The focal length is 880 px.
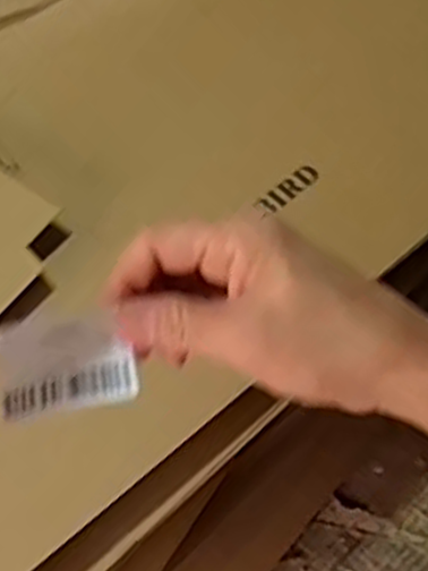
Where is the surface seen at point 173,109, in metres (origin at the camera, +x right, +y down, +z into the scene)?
(-0.028, -0.123, 0.615)

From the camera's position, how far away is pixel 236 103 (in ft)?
2.14

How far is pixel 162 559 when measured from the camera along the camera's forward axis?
56.7 cm

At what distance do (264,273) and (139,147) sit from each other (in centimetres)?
27.0

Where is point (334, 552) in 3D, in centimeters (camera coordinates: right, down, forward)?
(8.6, 19.4, 66.9)

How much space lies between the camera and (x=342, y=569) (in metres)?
0.66

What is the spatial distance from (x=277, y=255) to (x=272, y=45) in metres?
0.36

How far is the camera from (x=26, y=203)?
1.805ft

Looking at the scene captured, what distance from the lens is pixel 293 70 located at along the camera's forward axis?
675 mm

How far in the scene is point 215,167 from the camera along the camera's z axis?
0.63 metres

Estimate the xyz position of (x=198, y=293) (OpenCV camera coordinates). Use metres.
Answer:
(-0.007, 0.003, 0.366)

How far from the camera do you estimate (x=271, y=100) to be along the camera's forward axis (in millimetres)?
667

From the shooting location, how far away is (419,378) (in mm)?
345

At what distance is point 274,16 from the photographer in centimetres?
66.1
